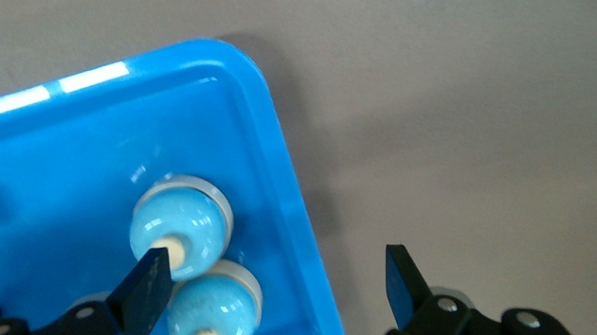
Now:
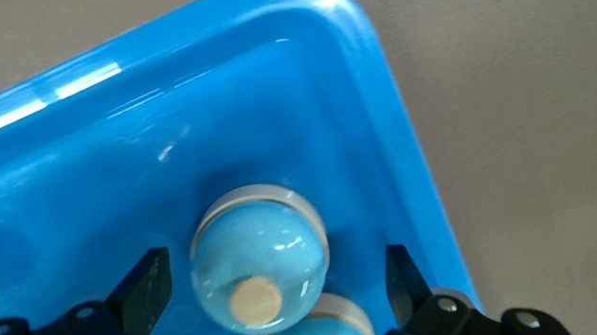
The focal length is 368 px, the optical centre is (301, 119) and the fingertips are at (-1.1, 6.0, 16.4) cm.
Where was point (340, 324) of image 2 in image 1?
[231, 281]
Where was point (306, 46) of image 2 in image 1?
[227, 86]
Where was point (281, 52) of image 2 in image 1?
[210, 87]
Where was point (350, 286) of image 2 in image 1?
[247, 257]
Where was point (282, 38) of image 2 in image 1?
[211, 78]
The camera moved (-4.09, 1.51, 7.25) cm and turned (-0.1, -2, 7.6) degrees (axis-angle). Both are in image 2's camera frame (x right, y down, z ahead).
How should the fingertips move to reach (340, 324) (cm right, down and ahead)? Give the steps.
Match in image 1: (231, 281)
Lens distortion: small
With the camera's turn undone = (231, 281) rotated by (0.1, 2, -7.6) degrees = (266, 286)
Disparity in x = 266 − 340 = -74 px
Pixels from centre = 266 − 301 = -35 px
Depth = (focal length × move right − pixels from centre × move ahead) ÷ disparity = (368 × (-4.09) − (-35) × 7.25) ÷ (-74) = (-1505.12 − (-253.75)) ÷ (-74) = -1251.37 ÷ (-74) = 16.9 cm
Right of the camera = (x − centre x) × depth ÷ focal length = (340 − 301) × 16.9 ÷ 368 = 1.8 cm
Down from the camera = (y − centre y) × depth ÷ focal length = (324 − 119) × 16.9 ÷ 368 = 9.4 cm
Offset = (right, down, depth) − fingertips = (1.8, 9.4, 16.9) − (-1.1, 6.0, 16.4) = (2.9, 3.4, 0.5) cm
Between the fingers? no
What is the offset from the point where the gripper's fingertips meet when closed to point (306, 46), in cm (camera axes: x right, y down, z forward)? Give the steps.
Match in image 1: (227, 86)
Lens distortion: small
With the camera's turn undone = (227, 86) rotated by (0.1, 2, -7.6) degrees = (237, 95)
Disparity in x = 237 − 306 = -69 px
Pixels from centre = 237 − 301 = -64 px
Depth = (focal length × move right − pixels from centre × move ahead) ÷ disparity = (368 × (-4.09) − (-64) × 7.25) ÷ (-69) = (-1505.12 − (-464)) ÷ (-69) = -1041.12 ÷ (-69) = 15.1 cm
Right of the camera = (x − centre x) × depth ÷ focal length = (306 − 301) × 15.1 ÷ 368 = 0.2 cm
Down from the camera = (y − centre y) × depth ÷ focal length = (46 − 119) × 15.1 ÷ 368 = -3.0 cm
Offset = (right, down, depth) − fingertips = (0.2, -3.0, 15.1) − (-1.1, 6.0, 16.4) = (1.3, -9.0, -1.3) cm
Between the fingers? no
